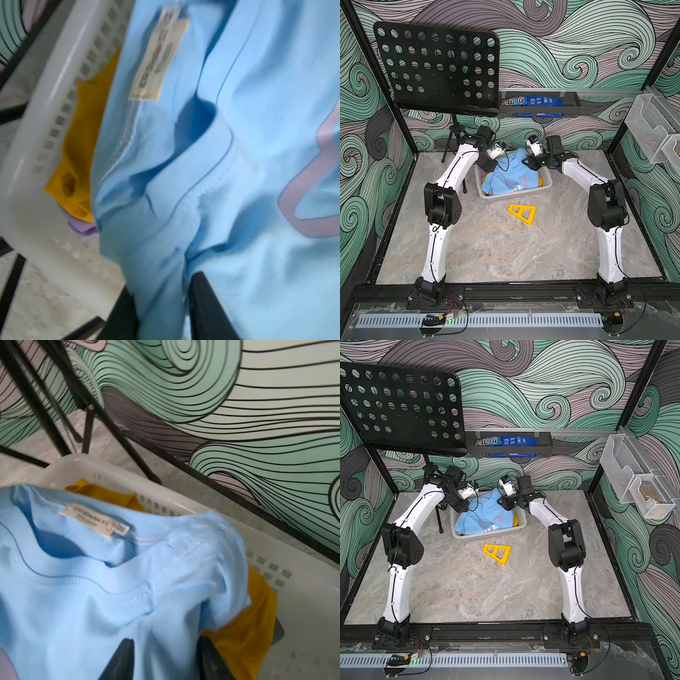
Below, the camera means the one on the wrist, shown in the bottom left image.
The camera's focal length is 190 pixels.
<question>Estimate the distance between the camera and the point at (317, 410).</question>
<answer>I'd say 0.21 m.</answer>
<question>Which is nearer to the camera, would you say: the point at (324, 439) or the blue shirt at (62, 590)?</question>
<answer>The blue shirt at (62, 590) is nearer the lens.</answer>
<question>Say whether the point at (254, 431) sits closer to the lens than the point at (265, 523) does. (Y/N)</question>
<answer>Y</answer>
